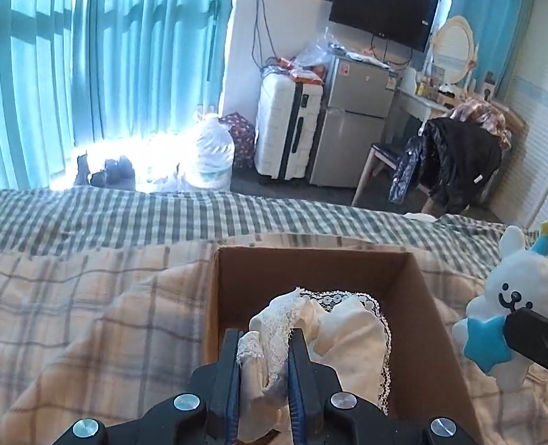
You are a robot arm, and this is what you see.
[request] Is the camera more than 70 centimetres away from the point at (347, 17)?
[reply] yes
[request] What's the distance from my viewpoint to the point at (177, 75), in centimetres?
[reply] 189.6
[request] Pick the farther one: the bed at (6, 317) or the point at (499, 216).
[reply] point at (499, 216)
